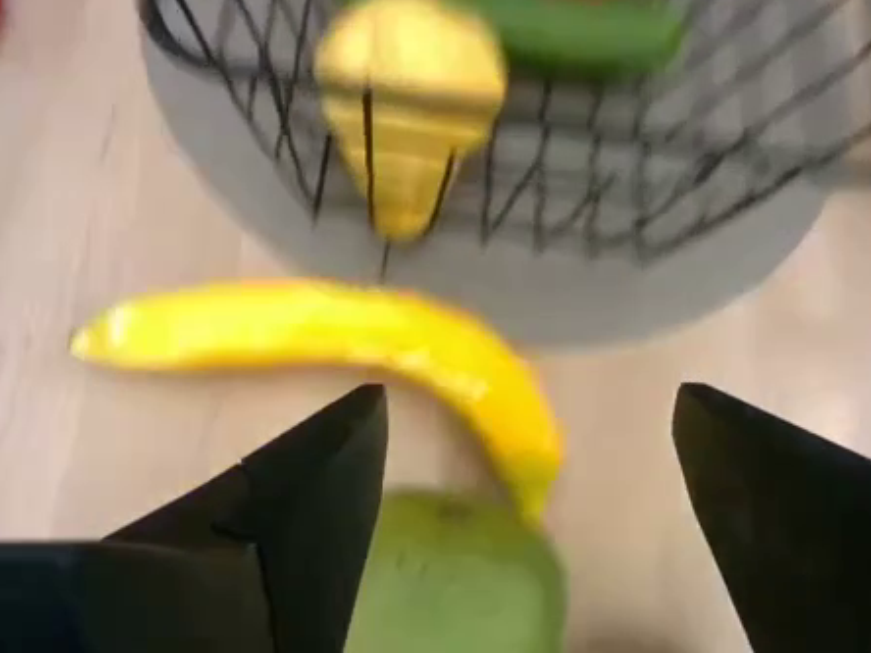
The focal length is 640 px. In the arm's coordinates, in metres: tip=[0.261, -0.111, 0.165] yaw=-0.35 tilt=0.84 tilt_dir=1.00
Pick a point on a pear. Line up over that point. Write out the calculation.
Pear: pixel (452, 575)
Spot straight below the gripper: (418, 511)
Error right in the picture ≈ 0.010 m
Error up in the picture ≈ -0.020 m
Picture right, in the arm's axes = (cos(yaw), sin(yaw)) = (cos(-0.35), sin(-0.35)) = (0.939, -0.343)
Picture up, in the arm's axes = (-sin(yaw), cos(yaw)) = (0.343, 0.939)
Move = error right * picture right + error up * picture up = 0.010 * (0.939, -0.343) + (-0.020) * (0.343, 0.939) = (0.003, -0.022) m
New position = tip + move = (0.261, -0.111) + (0.003, -0.022) = (0.264, -0.133) m
Distance to move = sqrt(0.003^2 + (-0.022)^2) = 0.022 m
Lined up to begin with (within 0.02 m)? 0.022 >= 0.02, so no
